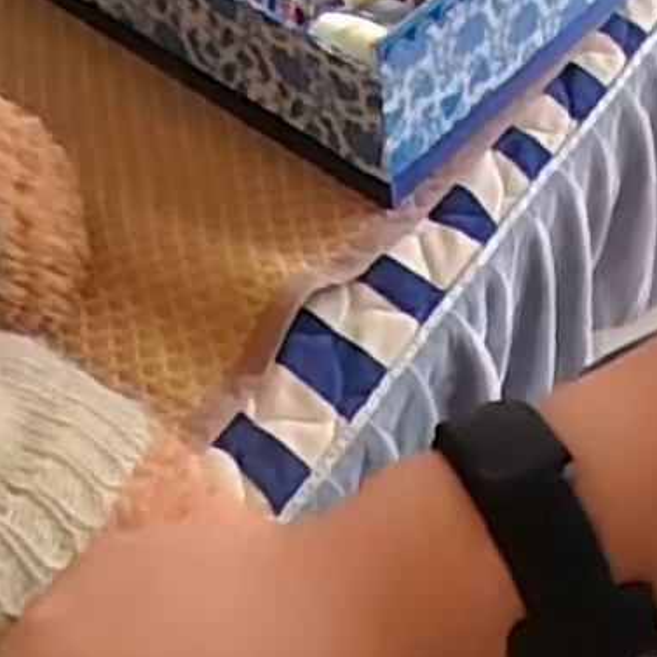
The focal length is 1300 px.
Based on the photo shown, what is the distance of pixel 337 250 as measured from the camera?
554 millimetres

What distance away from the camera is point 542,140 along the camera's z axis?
0.609 metres

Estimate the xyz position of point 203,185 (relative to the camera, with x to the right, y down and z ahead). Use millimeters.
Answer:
(-56, -64, 579)

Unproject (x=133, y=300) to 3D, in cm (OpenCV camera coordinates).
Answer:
(-8.0, -1.2, 54.4)

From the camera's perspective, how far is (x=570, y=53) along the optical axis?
0.627 meters

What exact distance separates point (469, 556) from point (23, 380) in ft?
0.543

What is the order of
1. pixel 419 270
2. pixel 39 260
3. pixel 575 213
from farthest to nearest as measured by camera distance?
pixel 575 213 → pixel 419 270 → pixel 39 260

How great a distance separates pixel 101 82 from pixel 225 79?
69 mm

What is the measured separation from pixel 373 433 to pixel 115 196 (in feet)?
0.511

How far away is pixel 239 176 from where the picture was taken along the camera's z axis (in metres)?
0.586

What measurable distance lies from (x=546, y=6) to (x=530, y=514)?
357 mm

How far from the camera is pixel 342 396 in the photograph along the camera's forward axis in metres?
0.526

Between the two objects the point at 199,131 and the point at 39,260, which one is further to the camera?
the point at 199,131

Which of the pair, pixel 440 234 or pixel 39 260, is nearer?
pixel 39 260

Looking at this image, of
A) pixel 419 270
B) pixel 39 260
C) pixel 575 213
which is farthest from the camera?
pixel 575 213

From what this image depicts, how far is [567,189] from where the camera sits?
60.8cm

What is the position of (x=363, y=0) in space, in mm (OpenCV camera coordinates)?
(16, -148, 579)

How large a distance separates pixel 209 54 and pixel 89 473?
10.67 inches

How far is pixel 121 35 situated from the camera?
64.1 centimetres

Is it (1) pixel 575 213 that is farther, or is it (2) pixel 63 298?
(1) pixel 575 213

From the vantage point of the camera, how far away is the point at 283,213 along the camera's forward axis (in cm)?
57.4

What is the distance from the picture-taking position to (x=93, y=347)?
1.752ft

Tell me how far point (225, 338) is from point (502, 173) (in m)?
0.158
